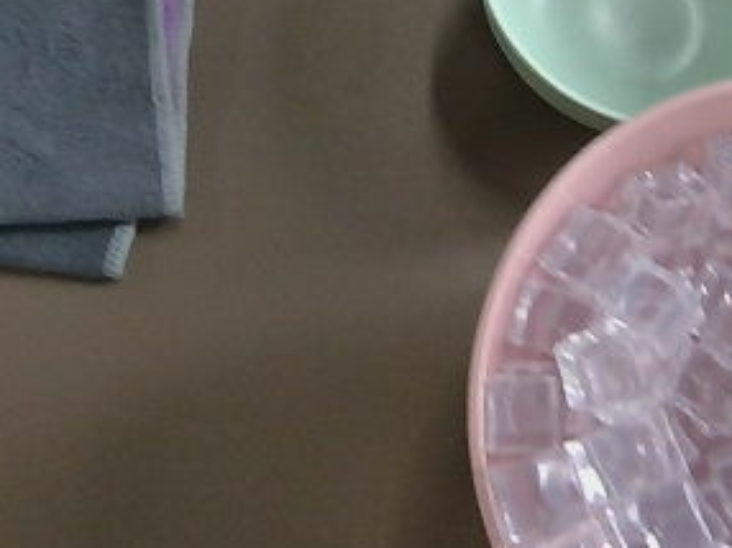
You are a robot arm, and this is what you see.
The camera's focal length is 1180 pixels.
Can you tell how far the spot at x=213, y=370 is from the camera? About 41.2 centimetres from the camera.
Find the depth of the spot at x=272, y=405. Its depth is about 40.9 centimetres.
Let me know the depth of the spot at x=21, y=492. Around 40.0 centimetres.
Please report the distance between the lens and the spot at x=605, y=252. It's 35.0 centimetres away.
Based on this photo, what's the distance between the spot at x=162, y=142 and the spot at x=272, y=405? 10.2 centimetres or so.
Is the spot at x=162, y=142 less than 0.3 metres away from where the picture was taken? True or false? false
